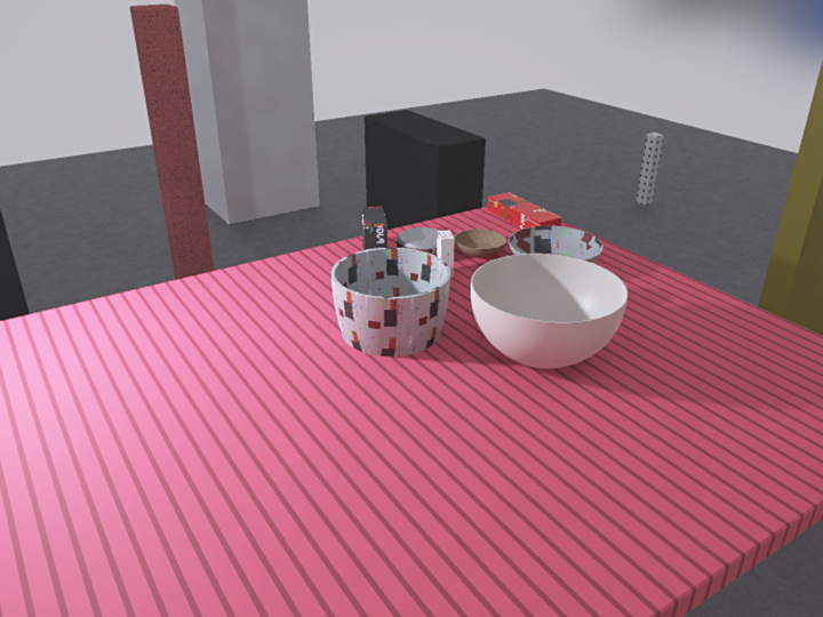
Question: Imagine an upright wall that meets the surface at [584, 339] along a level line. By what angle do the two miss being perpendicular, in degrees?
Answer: 80°

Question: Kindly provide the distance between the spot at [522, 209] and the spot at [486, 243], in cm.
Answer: 13.2 centimetres

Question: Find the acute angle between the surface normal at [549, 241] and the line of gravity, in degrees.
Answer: 38°

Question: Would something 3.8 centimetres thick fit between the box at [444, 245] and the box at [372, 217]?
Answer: yes

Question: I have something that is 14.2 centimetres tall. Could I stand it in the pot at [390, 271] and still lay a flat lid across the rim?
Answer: no

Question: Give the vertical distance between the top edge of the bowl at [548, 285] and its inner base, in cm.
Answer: 9.1 centimetres

